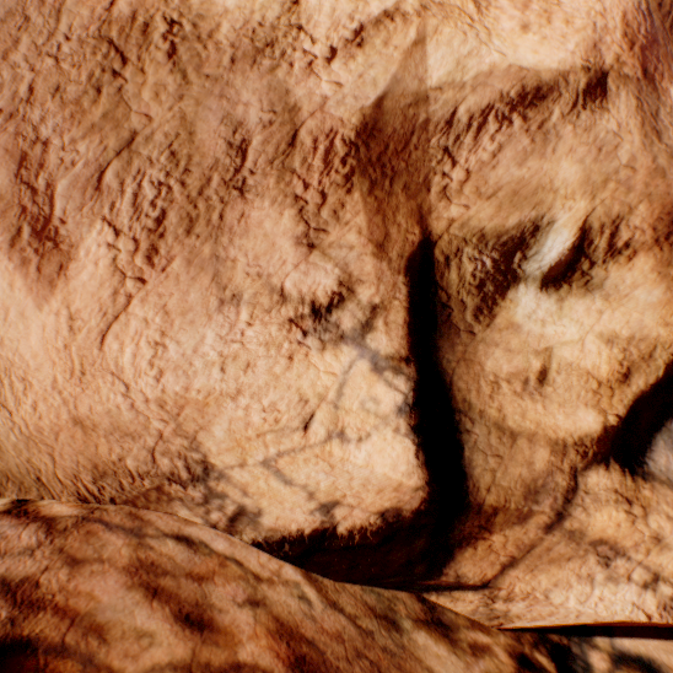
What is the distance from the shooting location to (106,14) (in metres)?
2.16

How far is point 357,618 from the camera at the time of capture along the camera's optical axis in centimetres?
261

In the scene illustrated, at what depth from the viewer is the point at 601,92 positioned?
95.5 inches

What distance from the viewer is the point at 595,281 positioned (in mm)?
2663

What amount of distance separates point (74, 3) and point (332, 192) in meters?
1.59

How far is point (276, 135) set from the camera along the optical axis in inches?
90.8

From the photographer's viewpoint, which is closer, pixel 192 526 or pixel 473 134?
pixel 473 134

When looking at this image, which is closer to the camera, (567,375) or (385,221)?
(385,221)

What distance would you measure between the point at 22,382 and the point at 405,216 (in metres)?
2.62

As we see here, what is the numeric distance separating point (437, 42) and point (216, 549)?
3547mm

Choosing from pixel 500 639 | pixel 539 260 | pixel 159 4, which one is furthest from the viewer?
pixel 500 639

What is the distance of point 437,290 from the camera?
8.50 feet

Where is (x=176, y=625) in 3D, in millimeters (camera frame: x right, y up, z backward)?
(-864, -1566, -2087)

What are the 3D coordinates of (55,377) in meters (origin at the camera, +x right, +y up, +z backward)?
(-1.70, -0.26, -2.43)

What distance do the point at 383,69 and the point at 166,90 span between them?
4.05 feet

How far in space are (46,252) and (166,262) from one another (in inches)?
26.2

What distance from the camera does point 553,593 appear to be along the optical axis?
2659mm

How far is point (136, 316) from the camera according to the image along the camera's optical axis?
7.43 feet

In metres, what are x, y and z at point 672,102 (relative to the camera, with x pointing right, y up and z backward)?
(2.31, 1.60, -2.70)

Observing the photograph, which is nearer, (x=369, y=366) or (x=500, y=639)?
(x=369, y=366)

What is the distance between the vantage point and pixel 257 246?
7.55 feet

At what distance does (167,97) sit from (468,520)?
3051mm

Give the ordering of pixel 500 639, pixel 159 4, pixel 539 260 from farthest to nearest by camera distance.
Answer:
1. pixel 500 639
2. pixel 539 260
3. pixel 159 4
